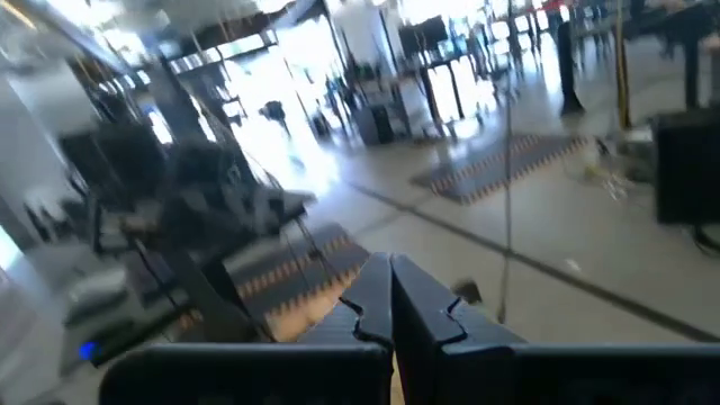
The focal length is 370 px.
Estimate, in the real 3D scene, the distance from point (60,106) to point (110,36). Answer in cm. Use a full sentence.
From point (60,106) to point (110,36) it is 106.7 cm.
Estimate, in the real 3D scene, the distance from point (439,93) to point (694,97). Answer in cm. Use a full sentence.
From point (439,93) to point (694,97) it is 262.9 cm.
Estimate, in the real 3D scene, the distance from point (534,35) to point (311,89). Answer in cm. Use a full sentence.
From point (534,35) to point (311,89) it is 299.2 cm.
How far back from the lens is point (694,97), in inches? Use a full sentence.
Point (694,97) has a depth from the camera of 114.8 in.
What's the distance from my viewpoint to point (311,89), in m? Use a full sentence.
The distance from the camera to point (311,89) is 5.205 m.
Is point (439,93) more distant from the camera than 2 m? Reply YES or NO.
YES.
